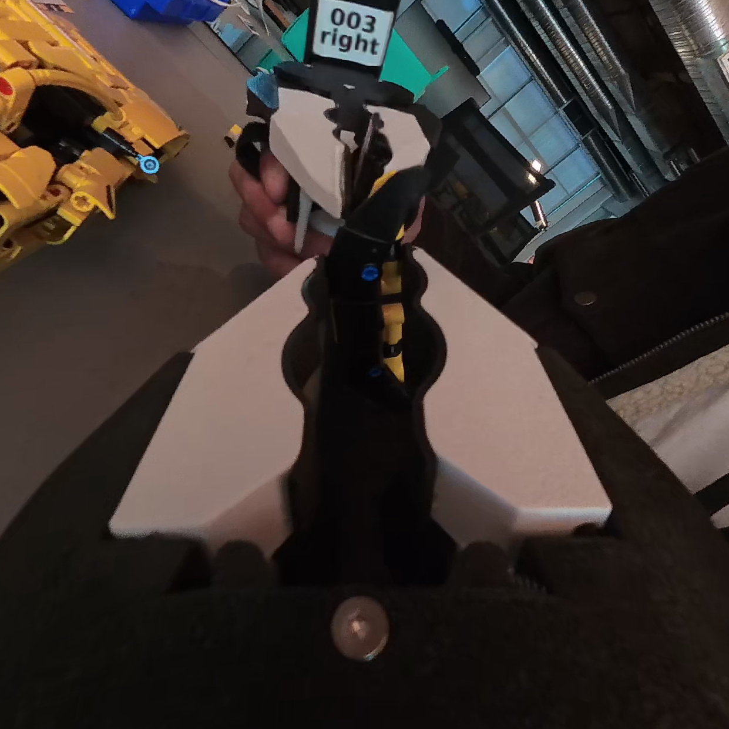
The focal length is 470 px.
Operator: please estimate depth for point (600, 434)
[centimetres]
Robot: 7.8 centimetres
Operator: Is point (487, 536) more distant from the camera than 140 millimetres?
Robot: no
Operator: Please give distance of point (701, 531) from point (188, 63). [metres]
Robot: 0.604 metres
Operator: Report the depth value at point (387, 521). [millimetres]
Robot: 235 millimetres
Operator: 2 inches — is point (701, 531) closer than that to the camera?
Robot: no
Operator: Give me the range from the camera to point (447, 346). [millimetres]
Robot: 95 millimetres
